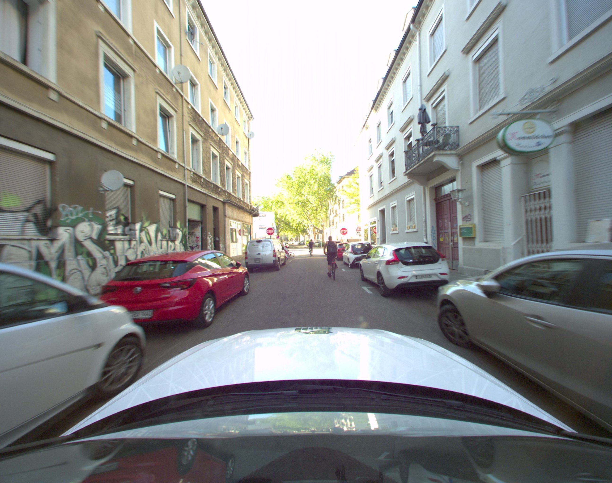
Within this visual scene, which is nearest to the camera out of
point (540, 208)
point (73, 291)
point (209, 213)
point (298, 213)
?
point (73, 291)

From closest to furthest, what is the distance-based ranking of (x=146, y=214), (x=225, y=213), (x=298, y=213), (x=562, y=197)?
1. (x=562, y=197)
2. (x=146, y=214)
3. (x=225, y=213)
4. (x=298, y=213)

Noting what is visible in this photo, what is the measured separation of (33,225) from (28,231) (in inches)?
5.9

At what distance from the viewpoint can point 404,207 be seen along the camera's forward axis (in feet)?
45.5

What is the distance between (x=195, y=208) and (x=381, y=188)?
43.4ft

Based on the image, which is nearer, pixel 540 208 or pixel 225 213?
pixel 540 208

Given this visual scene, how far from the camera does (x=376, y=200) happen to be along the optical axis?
19.5m

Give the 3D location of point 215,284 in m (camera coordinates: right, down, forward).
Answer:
(-1.98, 0.92, 4.81)

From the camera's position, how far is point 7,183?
490 cm

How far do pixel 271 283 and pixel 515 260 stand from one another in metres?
7.37

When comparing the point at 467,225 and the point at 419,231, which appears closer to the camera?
the point at 467,225

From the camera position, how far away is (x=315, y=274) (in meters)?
10.6

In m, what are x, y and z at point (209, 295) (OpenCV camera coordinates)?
(-2.04, 1.09, 4.62)

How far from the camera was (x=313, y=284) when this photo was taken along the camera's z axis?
8080 millimetres

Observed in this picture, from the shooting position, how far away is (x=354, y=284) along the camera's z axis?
824 cm

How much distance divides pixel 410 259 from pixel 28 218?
29.6 ft

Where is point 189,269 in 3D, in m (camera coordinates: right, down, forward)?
(-2.21, 0.54, 4.21)

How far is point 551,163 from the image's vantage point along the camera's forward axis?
5318 millimetres

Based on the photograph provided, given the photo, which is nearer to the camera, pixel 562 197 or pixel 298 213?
pixel 562 197

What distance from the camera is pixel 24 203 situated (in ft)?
16.9

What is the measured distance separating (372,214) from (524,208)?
1466 centimetres

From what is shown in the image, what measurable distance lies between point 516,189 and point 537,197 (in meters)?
0.56

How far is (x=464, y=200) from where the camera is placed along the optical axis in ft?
27.6
